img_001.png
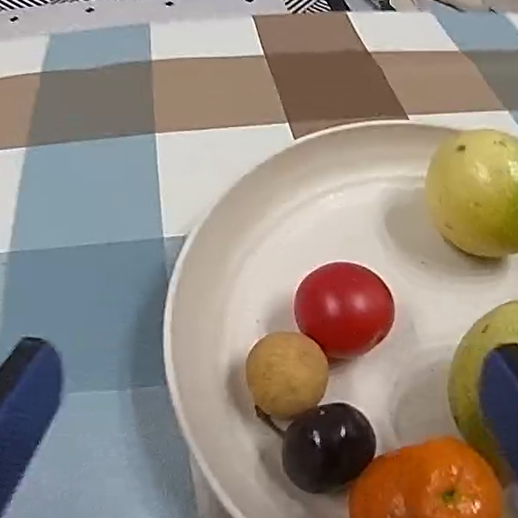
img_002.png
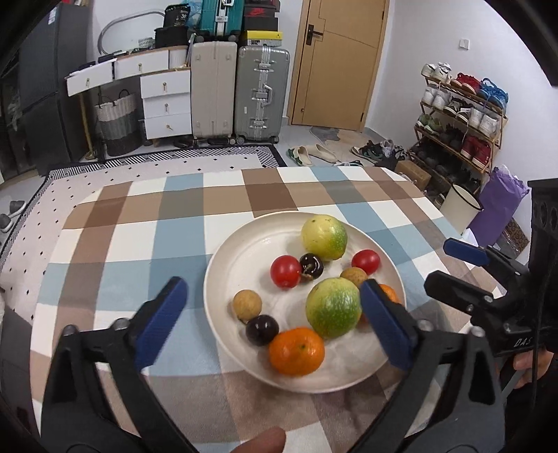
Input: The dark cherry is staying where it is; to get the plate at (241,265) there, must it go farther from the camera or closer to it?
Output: Closer
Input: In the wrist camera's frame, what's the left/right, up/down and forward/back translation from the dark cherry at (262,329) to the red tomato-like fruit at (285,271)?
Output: Right: 2.0 centimetres; up: 3.9 centimetres; forward: 3.9 centimetres
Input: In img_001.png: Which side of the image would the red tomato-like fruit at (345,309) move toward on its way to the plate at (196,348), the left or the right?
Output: Left
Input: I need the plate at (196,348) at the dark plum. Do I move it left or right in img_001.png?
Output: Right
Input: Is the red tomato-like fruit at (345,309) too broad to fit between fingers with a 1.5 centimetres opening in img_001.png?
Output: Yes
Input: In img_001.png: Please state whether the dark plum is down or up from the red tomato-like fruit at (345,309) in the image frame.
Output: Down
